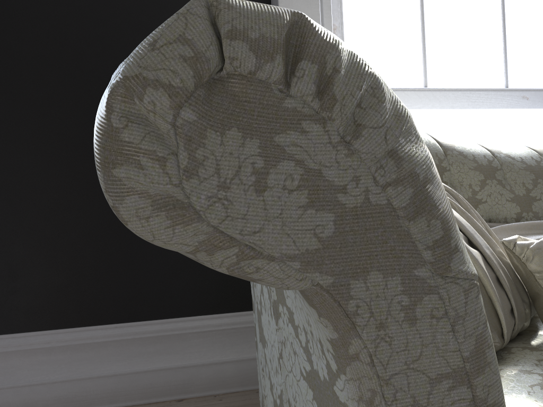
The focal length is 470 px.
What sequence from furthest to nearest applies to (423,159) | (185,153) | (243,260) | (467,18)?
1. (467,18)
2. (423,159)
3. (243,260)
4. (185,153)

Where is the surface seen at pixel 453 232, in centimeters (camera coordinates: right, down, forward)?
(16, 2, 41)

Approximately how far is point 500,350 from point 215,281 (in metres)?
1.26

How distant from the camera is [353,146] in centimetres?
37

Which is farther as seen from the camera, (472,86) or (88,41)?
(472,86)

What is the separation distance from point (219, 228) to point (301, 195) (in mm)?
68

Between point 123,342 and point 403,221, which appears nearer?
point 403,221

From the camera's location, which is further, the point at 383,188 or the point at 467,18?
the point at 467,18

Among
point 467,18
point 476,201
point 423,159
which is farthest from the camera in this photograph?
point 467,18

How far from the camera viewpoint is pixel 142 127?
344 millimetres

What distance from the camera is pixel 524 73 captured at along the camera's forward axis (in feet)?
7.51

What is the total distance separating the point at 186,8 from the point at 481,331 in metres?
0.35

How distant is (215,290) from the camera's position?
2.01 m

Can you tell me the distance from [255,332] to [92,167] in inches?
46.7

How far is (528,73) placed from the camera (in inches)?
90.3

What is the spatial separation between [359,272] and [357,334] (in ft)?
0.17

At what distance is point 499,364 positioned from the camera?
35.3 inches

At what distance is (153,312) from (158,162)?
5.65ft

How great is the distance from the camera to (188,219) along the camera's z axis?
0.35 m

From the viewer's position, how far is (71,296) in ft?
6.19

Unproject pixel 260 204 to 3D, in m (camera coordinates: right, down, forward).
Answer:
(-0.01, -0.01, 0.36)

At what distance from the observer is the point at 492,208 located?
4.81 ft

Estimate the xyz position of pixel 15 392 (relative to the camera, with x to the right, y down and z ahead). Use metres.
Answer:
(-0.99, 0.69, 1.81)
